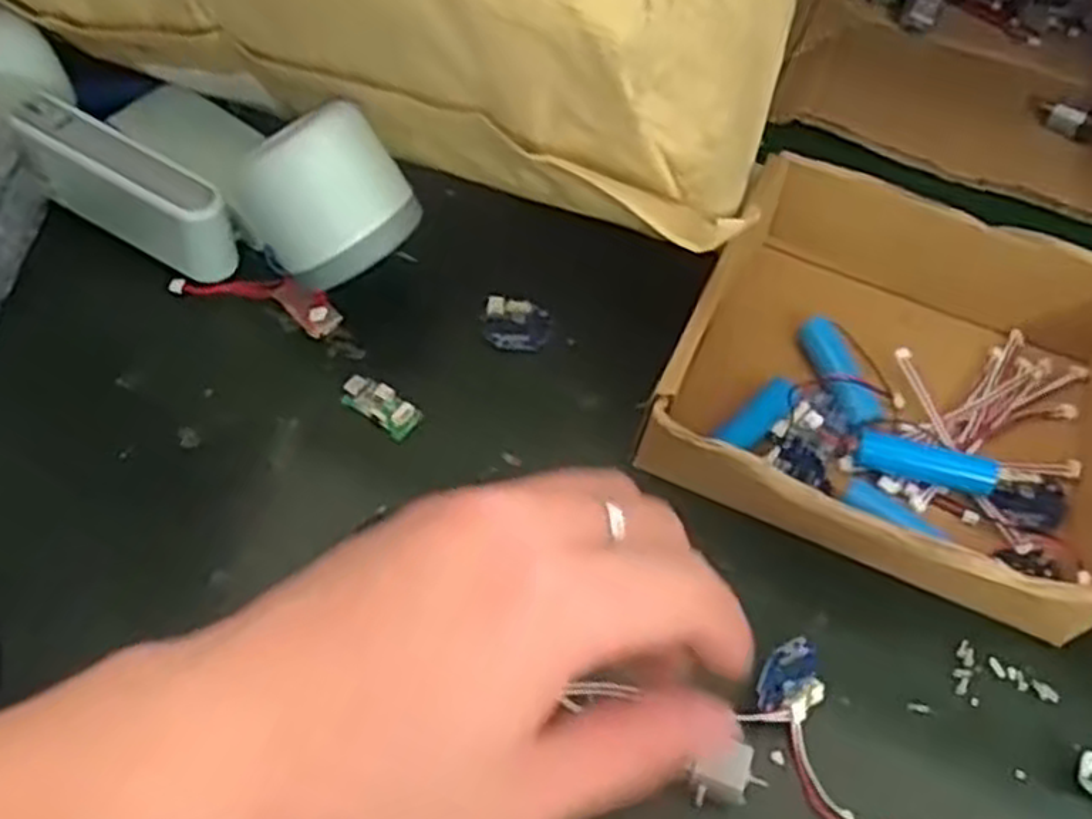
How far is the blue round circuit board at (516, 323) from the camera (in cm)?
39.7
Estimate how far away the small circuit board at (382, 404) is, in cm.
37.4
